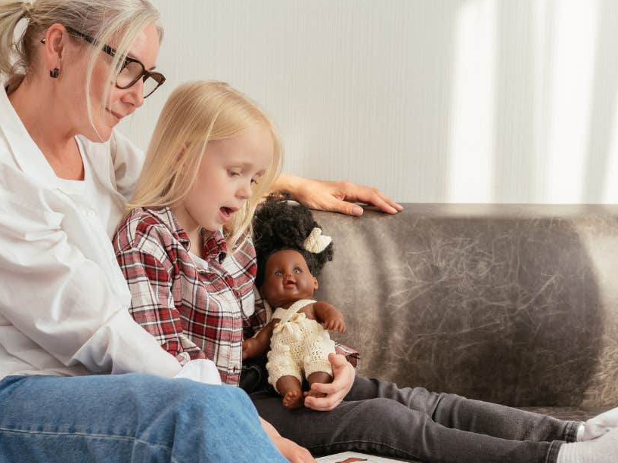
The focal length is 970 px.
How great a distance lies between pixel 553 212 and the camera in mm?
2031

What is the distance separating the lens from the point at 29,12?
5.03ft

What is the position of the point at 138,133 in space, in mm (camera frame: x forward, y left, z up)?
(2098, 369, 212)

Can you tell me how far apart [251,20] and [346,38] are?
0.21 m

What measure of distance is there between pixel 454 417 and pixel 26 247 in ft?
2.58

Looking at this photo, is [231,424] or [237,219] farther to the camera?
[237,219]

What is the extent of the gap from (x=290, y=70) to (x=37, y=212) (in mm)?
837

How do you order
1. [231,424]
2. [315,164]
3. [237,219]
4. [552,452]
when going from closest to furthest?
[231,424] → [552,452] → [237,219] → [315,164]

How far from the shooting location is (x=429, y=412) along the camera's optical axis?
67.4 inches

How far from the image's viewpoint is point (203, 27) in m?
2.06

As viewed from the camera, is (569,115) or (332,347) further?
(569,115)

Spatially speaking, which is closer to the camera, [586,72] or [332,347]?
[332,347]

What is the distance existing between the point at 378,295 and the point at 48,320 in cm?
72

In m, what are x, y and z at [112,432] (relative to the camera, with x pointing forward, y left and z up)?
(1.25, 0.25, -0.26)

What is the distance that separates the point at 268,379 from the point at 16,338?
1.54 feet

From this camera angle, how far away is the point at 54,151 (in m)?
1.61

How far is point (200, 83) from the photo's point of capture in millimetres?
1729

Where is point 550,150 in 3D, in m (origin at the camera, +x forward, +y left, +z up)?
(2.23, -0.56, 0.19)

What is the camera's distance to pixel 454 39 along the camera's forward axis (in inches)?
84.8

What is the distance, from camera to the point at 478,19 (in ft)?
7.05

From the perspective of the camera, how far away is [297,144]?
7.05 feet

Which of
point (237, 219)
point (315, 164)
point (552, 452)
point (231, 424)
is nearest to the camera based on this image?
point (231, 424)

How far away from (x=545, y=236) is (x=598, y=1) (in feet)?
1.97
